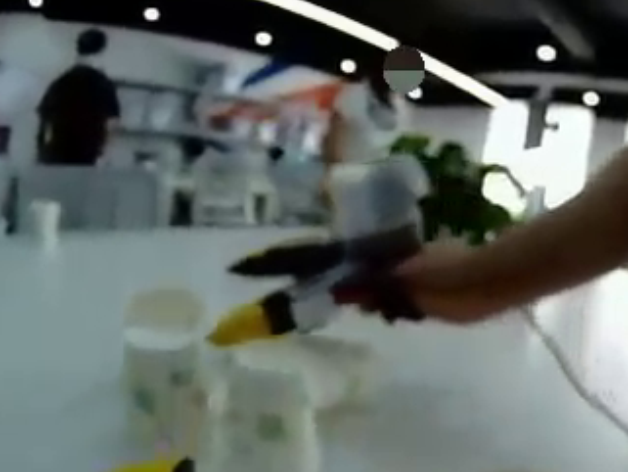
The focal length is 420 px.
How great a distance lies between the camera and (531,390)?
0.39 meters

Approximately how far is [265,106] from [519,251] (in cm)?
548.0

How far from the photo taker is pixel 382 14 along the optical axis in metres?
4.23

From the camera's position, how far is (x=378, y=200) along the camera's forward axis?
0.30 metres

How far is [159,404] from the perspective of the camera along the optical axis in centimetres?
24.8

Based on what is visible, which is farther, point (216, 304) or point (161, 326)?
point (216, 304)

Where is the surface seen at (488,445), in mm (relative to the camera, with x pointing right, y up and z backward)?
(140, -176, -295)

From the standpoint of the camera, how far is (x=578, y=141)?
4.64 m

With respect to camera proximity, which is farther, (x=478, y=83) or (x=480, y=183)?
(x=478, y=83)

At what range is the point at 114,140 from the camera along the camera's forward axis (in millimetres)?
4456

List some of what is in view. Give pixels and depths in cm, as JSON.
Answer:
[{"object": "upright cup", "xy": [165, 351], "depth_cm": 25.2}, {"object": "upside-down cup", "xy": [265, 420], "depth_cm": 23.8}]

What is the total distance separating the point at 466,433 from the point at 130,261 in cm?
68.1

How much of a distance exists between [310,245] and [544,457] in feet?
0.93

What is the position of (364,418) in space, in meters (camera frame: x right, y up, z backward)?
(0.040, -0.157, -0.335)

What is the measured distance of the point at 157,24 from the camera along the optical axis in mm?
4496

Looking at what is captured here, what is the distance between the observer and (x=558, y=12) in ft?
9.89

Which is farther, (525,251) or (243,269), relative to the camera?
(243,269)

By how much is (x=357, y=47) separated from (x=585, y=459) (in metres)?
6.07
